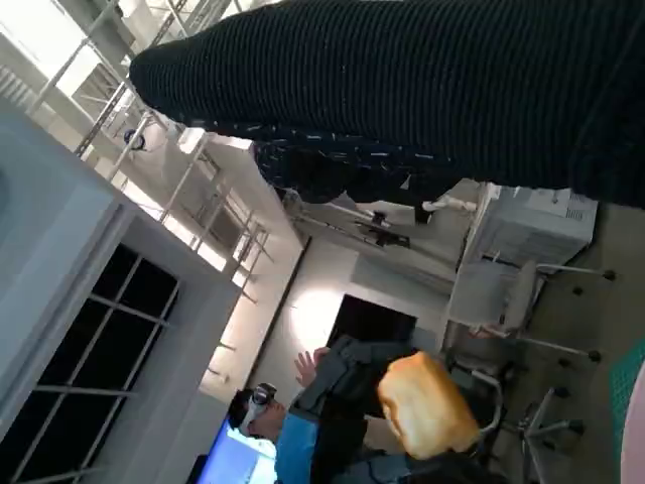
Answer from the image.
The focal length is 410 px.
Estimate depth: point (414, 88). [centimetres] Number only.
6.6
So how far away from us is point (344, 67) in this picture, in centimetres? Number only.
7.0
Give an estimate of the distance between point (483, 48) and point (414, 88). [centimetres] Number only.
1.1
How far into the scene is point (408, 56), counting from the camera, in centimetres? Number only.
6.6
Judging from the image, how far is point (403, 86) from point (337, 46), in centimetres? Number only.
1.4
